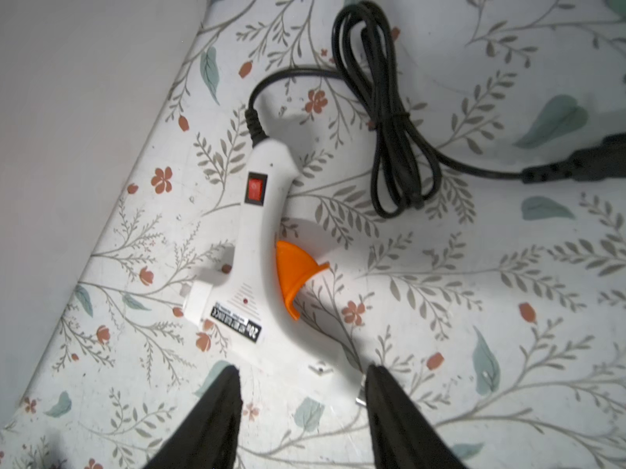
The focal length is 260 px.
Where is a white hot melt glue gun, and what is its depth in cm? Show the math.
Position in the image: (244, 298)
Edges: (184, 308), (327, 265)
Apparent size = √((327 − 184)² + (308 − 265)²) = 149 px
Actual size ≈ 8.3 cm
Distance = focal length × actual size ÷ apparent size = 260 × 8.3 ÷ 149 = 14.5 cm
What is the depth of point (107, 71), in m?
0.122
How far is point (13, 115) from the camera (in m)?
0.100
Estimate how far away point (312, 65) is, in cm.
14.9
